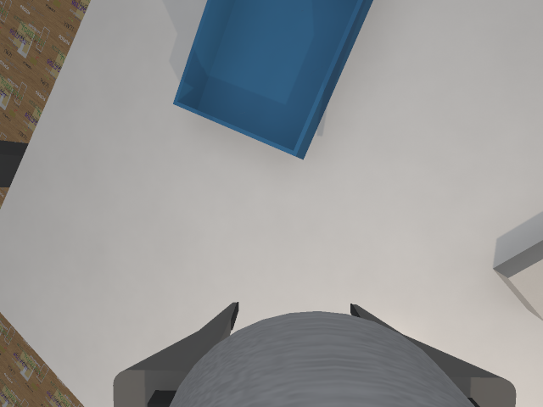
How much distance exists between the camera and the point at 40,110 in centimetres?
122.0

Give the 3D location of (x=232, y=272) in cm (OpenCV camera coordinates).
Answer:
(-4.0, 6.9, 28.0)

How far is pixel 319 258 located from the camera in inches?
10.00

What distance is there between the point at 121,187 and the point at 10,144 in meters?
1.247

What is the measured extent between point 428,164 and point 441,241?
62 mm

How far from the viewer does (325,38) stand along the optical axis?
9.27 inches

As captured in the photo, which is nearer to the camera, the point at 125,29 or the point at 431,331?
the point at 431,331

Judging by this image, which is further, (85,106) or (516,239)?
(85,106)

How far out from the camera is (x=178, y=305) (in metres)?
0.301

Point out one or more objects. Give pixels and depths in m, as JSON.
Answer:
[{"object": "tray", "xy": [270, 65], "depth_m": 0.251}]

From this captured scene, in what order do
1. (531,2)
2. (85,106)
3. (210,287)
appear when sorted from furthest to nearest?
1. (85,106)
2. (210,287)
3. (531,2)

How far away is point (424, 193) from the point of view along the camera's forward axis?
0.741 ft

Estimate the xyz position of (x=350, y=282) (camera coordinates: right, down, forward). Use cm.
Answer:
(7.0, 7.0, 24.8)

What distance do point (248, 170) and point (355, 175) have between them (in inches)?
3.89

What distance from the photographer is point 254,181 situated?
0.266 meters

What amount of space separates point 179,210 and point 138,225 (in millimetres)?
55

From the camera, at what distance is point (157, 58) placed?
0.286 m

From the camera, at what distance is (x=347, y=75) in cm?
23.6
